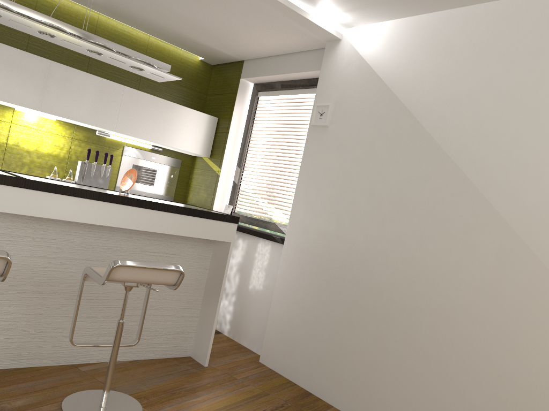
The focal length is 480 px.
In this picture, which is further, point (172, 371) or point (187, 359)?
point (187, 359)

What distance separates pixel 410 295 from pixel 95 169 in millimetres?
3058

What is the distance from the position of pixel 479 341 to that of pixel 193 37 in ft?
11.6

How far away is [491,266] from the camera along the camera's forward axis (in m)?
2.64

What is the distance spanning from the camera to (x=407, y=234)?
3053mm

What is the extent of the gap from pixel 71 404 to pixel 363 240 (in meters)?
2.04

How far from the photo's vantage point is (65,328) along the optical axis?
9.84ft

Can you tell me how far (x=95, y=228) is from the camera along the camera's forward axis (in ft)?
9.96

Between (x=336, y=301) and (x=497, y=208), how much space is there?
127 centimetres

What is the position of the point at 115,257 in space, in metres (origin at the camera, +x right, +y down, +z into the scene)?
(-1.06, 0.35, 3.15)

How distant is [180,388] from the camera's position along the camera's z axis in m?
3.03

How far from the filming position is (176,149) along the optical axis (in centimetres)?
480

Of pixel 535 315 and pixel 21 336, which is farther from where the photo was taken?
pixel 21 336

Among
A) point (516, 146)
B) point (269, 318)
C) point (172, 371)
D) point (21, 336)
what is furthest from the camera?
point (269, 318)

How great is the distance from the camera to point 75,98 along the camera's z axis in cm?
407

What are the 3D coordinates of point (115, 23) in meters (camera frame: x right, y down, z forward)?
(-1.52, -1.74, 4.53)

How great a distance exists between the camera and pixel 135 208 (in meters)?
2.98

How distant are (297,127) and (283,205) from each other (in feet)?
2.41

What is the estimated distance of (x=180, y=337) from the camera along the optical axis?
3572mm

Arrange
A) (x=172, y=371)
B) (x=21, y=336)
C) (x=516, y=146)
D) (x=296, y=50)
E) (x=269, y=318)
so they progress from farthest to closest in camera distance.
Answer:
1. (x=296, y=50)
2. (x=269, y=318)
3. (x=172, y=371)
4. (x=21, y=336)
5. (x=516, y=146)

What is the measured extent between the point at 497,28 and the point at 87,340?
3.21 meters

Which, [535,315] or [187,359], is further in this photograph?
[187,359]

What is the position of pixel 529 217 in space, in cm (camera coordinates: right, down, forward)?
(136, 6, 253)
